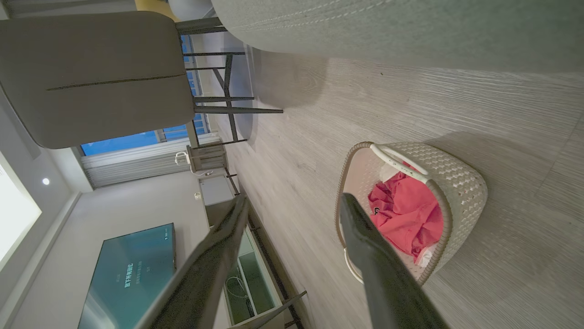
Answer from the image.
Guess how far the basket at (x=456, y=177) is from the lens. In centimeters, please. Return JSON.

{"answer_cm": 34}

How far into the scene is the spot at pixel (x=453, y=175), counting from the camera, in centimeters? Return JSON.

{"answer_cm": 34}

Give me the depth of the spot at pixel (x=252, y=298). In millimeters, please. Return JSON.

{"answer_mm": 1701}

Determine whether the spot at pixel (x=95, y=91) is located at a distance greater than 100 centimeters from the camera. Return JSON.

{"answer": false}

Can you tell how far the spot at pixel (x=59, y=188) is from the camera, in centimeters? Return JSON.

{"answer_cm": 286}

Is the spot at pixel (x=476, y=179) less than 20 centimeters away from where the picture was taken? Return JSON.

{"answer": false}

